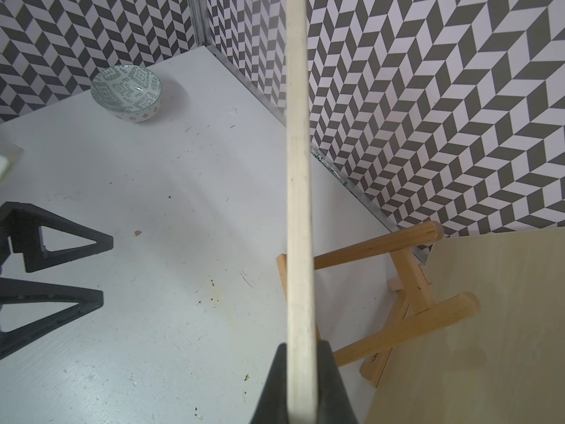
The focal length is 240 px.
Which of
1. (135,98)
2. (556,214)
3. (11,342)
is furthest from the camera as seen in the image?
(135,98)

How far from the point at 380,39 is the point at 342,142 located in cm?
19.6

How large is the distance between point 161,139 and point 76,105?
0.192 metres

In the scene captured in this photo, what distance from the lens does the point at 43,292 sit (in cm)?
18.5

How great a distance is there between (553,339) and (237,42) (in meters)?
0.709

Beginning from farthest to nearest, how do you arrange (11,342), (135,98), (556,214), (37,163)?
(135,98) > (37,163) > (556,214) > (11,342)

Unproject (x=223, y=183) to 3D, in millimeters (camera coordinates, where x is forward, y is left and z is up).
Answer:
(496, 123, 55)

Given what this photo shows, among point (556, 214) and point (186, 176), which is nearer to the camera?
point (556, 214)

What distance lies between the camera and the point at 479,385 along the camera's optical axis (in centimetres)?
25.9

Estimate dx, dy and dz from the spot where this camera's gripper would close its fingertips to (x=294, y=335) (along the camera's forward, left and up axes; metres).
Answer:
(-0.024, 0.000, 0.019)

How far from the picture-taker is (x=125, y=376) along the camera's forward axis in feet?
1.097

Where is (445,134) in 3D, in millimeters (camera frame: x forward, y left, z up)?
(375, -253, 112)

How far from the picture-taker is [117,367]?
0.336 meters

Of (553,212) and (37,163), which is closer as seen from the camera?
(553,212)

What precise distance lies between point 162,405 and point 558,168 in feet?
1.966

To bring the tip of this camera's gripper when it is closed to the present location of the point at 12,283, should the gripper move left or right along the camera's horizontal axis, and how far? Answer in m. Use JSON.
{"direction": "left", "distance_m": 0.206}

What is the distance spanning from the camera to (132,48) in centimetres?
54.7

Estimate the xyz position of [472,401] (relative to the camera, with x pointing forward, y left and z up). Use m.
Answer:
(0.255, -0.205, -0.192)

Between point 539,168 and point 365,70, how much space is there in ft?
0.907

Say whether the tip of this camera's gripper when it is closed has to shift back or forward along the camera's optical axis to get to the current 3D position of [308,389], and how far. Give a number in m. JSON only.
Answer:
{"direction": "back", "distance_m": 0.029}

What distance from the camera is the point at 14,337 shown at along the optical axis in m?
0.180

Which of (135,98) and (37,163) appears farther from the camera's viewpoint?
(135,98)

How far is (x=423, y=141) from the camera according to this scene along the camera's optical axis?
0.404 metres

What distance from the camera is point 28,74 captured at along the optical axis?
0.449 m

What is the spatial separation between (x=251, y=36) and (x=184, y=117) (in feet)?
0.722

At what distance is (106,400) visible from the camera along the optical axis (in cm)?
32.0

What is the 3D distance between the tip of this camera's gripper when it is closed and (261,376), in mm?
333
